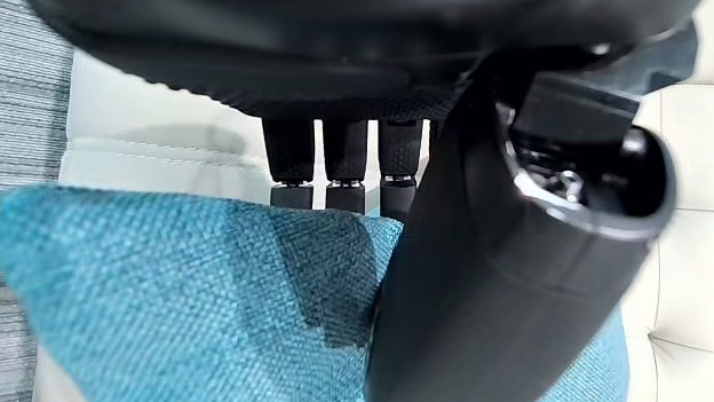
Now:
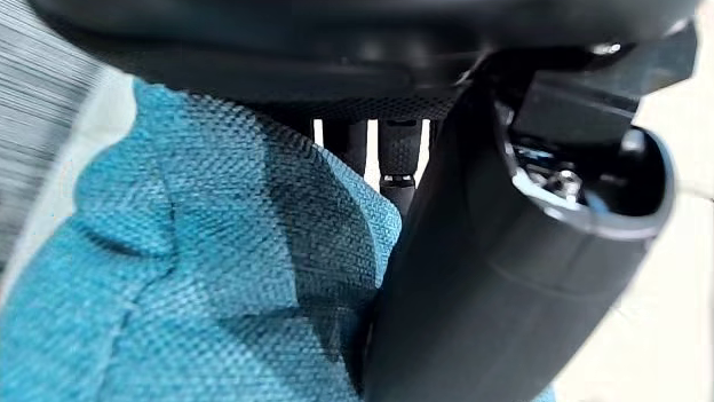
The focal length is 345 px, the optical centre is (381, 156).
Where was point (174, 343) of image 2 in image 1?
out of view
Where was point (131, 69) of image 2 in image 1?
on the gripper
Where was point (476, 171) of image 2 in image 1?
on the gripper
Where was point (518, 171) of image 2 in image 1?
on the gripper
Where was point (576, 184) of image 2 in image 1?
on the gripper
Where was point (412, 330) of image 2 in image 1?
on the gripper
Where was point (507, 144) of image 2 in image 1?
on the gripper
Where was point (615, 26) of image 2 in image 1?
on the gripper
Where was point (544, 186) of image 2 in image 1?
on the gripper
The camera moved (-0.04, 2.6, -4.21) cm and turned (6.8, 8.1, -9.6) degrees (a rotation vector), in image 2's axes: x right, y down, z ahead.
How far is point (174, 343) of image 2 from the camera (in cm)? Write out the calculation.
Match in image 1: out of view, so can't triangulate
Depth by eye ≈ 6.1 cm
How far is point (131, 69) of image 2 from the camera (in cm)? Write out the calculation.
Match in image 1: it moves with the camera, so can't triangulate
Depth by eye ≈ 6.0 cm
